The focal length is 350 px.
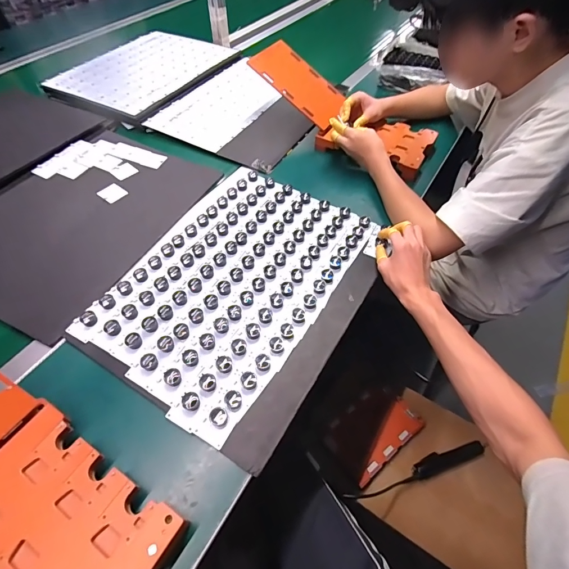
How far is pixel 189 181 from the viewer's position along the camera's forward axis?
76.6 centimetres

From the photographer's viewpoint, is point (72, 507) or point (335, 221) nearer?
point (72, 507)

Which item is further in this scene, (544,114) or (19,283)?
(19,283)

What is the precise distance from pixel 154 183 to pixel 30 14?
1.782m

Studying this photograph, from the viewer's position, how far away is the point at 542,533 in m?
0.305

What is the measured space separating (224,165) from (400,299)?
0.498 m

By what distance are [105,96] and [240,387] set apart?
831 mm

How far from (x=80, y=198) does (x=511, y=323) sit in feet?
4.812

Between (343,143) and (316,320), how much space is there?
0.396 metres

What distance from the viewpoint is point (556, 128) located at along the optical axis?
495 mm

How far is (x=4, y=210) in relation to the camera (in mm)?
683

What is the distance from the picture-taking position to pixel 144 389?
489mm

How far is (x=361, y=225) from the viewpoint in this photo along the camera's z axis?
0.681m

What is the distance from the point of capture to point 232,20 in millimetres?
1833

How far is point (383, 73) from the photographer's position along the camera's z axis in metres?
0.985

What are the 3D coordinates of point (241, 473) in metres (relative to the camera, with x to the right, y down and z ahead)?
(-0.054, 0.236, 0.439)

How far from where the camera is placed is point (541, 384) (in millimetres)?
1237

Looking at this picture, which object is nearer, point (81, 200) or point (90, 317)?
point (90, 317)

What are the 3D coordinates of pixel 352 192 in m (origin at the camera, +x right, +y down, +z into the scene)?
(0.149, -0.202, 0.774)

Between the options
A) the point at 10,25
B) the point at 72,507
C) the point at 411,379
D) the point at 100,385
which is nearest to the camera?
the point at 72,507

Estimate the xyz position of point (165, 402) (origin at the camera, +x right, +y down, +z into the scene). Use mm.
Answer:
(-162, 161, 478)

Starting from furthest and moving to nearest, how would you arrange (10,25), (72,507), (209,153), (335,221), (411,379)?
(10,25) → (411,379) → (209,153) → (335,221) → (72,507)

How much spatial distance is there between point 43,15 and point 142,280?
6.668 ft
